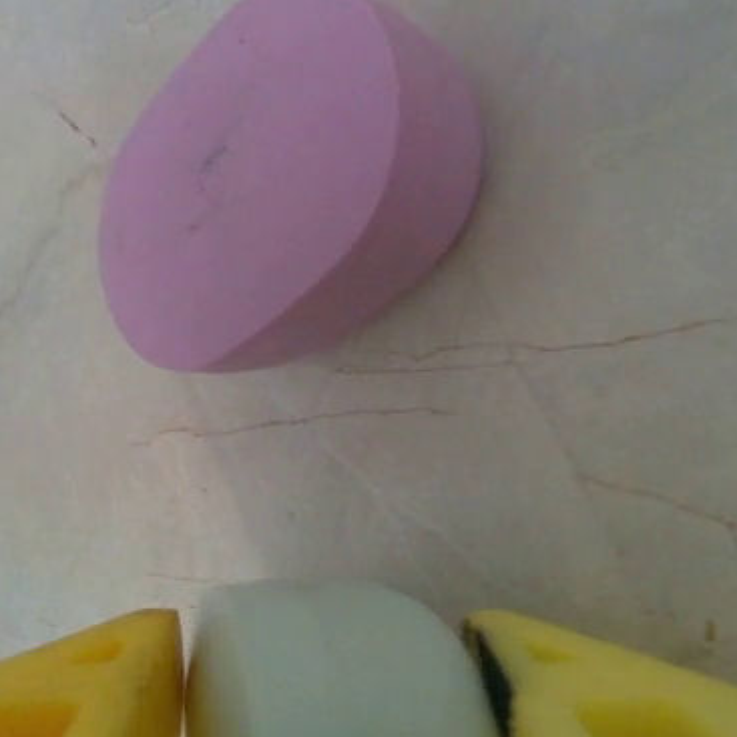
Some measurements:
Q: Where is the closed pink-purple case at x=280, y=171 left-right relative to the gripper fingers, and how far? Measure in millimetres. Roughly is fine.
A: left 5
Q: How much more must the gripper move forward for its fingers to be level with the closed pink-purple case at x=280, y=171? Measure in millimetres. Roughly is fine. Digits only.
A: 26
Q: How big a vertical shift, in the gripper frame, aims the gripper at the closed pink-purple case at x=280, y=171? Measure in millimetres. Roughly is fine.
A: up 50
